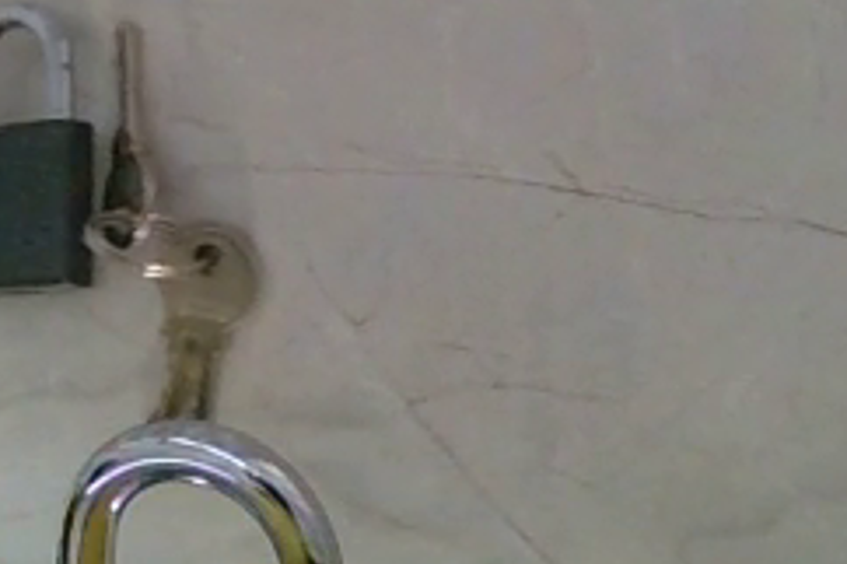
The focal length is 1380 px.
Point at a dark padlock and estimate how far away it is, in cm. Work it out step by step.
Pixel: (15, 190)
Edges: (12, 8), (12, 289)
Size in the image = 289 - 8 = 281 px
Actual size ≈ 5.1 cm
Distance = focal length × actual size / size in the image = 1380 × 5.1 / 281 = 25.0 cm
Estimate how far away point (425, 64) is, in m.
0.21
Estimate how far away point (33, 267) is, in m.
0.23
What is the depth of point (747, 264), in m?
0.18
